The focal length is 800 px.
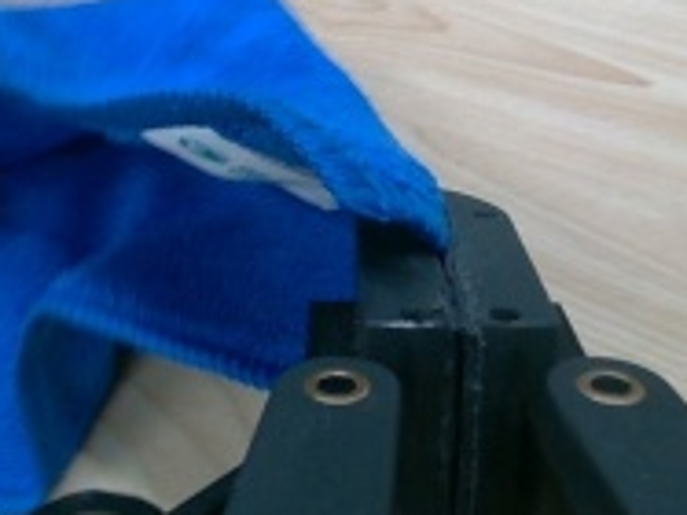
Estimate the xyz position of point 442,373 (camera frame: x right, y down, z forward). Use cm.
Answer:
(1.0, 1.1, 8.0)

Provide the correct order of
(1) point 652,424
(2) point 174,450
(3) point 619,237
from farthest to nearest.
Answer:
(3) point 619,237
(2) point 174,450
(1) point 652,424

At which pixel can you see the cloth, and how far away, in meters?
[34,189], 0.238 meters

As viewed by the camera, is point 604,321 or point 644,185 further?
point 644,185

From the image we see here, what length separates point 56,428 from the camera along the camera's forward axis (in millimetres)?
192

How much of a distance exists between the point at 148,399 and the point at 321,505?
153 mm

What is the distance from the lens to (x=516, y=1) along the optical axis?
0.280m

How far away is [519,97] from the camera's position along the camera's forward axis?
9.88 inches

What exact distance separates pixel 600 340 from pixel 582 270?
0.070 ft

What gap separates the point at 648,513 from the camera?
5.5 cm

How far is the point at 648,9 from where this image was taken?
0.270 m

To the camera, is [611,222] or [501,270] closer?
[501,270]

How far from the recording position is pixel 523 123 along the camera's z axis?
0.801 ft

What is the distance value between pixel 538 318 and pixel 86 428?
0.487ft

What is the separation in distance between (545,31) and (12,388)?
0.653 feet

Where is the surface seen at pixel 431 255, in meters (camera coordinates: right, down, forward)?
(0.010, 0.000, 0.095)

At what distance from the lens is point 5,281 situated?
223mm

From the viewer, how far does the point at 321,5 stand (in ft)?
0.963
